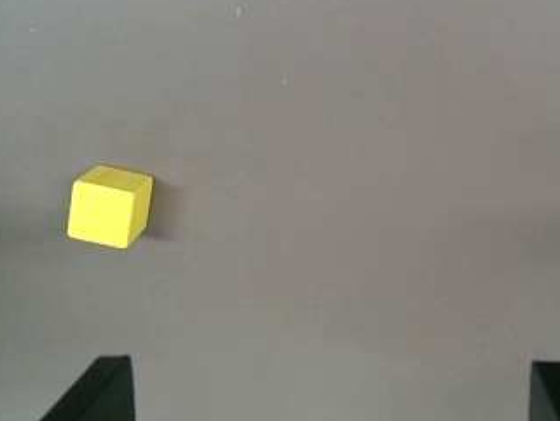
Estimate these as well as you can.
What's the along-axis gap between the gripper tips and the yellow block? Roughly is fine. ~37cm
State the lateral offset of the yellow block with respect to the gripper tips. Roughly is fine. 20cm left
